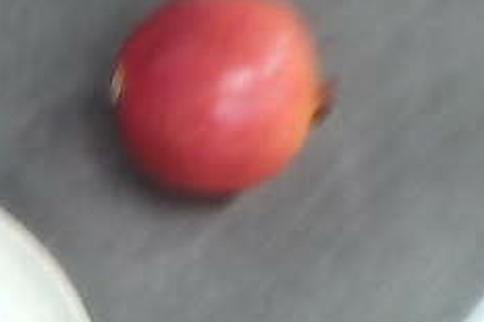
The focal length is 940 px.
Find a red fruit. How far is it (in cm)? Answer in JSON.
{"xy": [221, 94], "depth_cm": 34.8}
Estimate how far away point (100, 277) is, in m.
0.38
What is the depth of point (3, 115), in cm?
40.7
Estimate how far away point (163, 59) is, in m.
0.35
